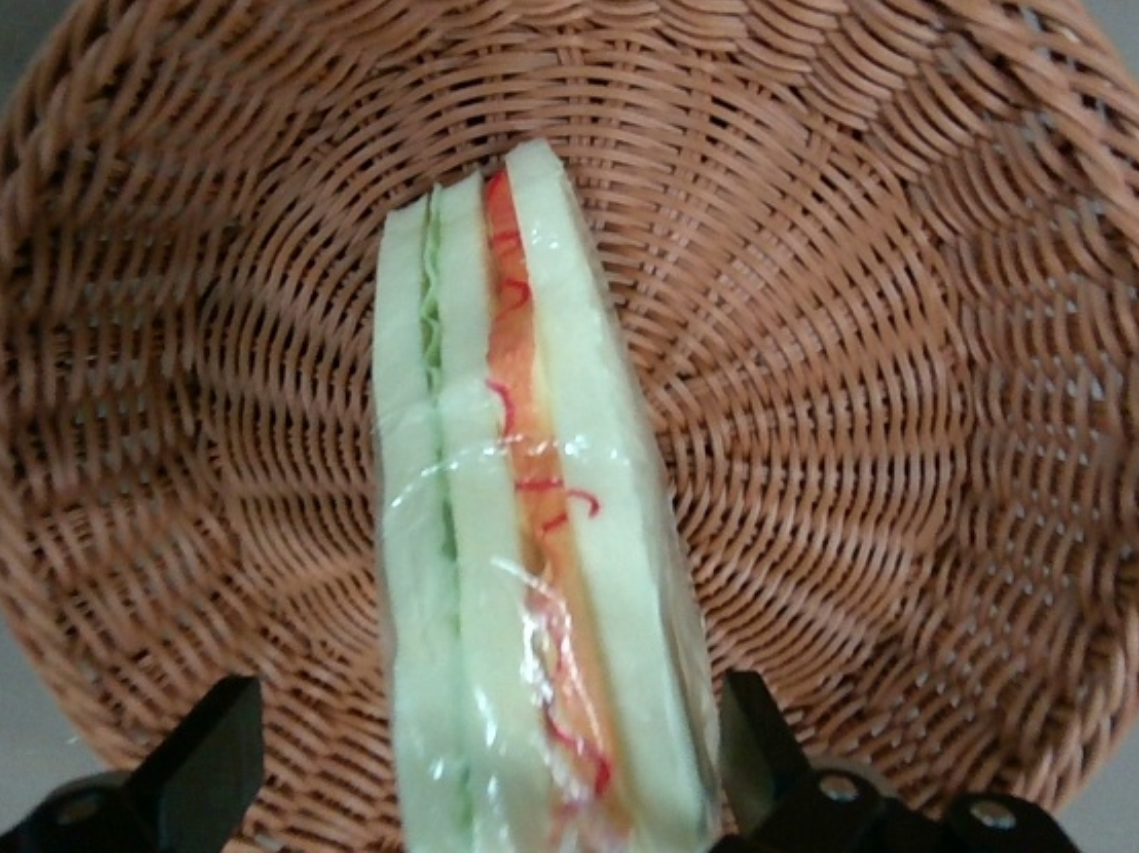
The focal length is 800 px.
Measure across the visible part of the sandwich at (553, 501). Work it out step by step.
Real span ~ 5.5 cm
Edge pixels: (379, 513), (664, 494)
Span in pixels = sqrt((664 - 379)**2 + (513 - 494)**2) = 286 px
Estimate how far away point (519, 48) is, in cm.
19.4
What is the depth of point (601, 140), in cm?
20.0
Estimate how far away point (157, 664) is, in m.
0.220
